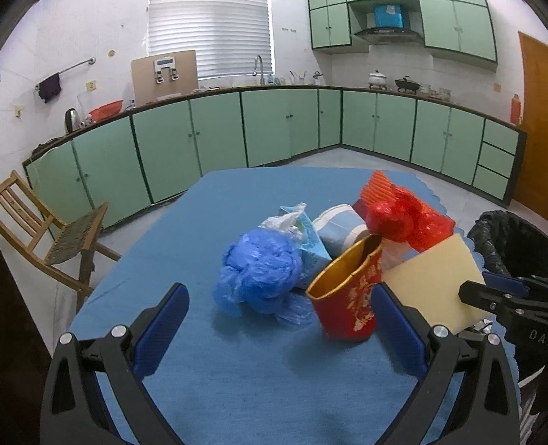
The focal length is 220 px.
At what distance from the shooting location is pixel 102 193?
3.805 ft

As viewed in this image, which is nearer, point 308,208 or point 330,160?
point 308,208

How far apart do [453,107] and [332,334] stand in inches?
88.10

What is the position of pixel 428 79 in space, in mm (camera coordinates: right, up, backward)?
(1737, 1645, -1663)

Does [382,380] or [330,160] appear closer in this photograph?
[382,380]

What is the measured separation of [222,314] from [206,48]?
2321 millimetres

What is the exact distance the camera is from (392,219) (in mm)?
181

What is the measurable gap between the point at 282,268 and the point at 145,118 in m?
1.501

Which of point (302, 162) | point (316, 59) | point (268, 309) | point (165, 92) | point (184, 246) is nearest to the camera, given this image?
point (268, 309)

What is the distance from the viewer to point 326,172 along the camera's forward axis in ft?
1.650

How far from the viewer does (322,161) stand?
212.7cm

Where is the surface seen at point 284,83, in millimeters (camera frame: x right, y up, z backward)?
(113, 1642, -2259)

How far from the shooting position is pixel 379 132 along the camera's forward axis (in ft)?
6.823

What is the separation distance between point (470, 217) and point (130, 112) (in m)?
2.460

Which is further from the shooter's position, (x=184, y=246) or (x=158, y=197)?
(x=158, y=197)

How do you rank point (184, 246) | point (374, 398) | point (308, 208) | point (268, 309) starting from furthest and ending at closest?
point (308, 208) > point (184, 246) > point (268, 309) > point (374, 398)

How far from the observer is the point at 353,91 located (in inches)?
82.00

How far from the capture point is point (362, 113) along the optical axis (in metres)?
2.127

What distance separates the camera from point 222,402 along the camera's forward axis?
13.4cm

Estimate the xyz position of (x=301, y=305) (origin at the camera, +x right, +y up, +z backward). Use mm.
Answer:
(27, -84, -212)

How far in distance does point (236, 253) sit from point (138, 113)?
1456mm

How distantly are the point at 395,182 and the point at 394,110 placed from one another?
1.971 metres

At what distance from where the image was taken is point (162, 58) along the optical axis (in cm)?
117.7
